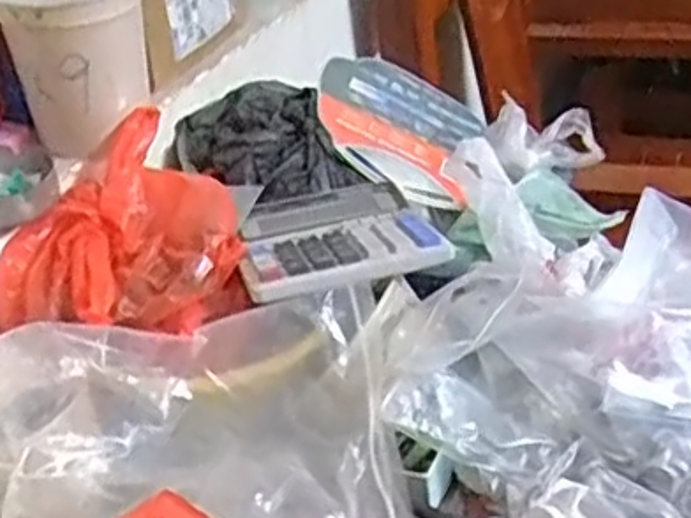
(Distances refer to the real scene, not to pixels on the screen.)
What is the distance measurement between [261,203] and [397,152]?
0.153 m

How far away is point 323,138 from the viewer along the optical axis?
3.055ft

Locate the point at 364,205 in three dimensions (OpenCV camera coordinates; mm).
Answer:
(16, -46, 854)

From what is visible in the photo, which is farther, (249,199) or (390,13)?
(390,13)

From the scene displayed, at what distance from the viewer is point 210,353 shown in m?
0.716

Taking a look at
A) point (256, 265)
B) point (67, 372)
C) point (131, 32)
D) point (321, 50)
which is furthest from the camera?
point (321, 50)

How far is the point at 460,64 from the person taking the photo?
151.9cm

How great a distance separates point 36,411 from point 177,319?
0.450 feet

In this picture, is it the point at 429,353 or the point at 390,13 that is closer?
the point at 429,353

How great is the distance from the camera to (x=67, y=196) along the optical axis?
80.7cm

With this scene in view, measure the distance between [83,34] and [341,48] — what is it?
0.541 meters

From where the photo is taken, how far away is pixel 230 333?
71.5cm

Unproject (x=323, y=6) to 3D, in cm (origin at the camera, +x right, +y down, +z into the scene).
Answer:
(-2.7, -31.6, 124.8)

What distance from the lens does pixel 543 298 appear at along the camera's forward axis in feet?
2.526

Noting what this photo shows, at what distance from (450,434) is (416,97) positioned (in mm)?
437

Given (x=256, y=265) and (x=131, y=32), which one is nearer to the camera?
(x=256, y=265)

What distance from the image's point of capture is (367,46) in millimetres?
1349

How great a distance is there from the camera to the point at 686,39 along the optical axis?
1.735 m

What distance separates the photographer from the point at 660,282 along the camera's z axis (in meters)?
0.854

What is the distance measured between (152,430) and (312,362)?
0.122 m

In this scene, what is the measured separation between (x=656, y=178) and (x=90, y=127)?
2.419ft

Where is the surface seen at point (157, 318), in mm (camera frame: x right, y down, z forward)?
(-141, 44, 758)

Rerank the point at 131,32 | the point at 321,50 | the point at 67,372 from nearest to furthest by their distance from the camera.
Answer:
the point at 67,372 < the point at 131,32 < the point at 321,50
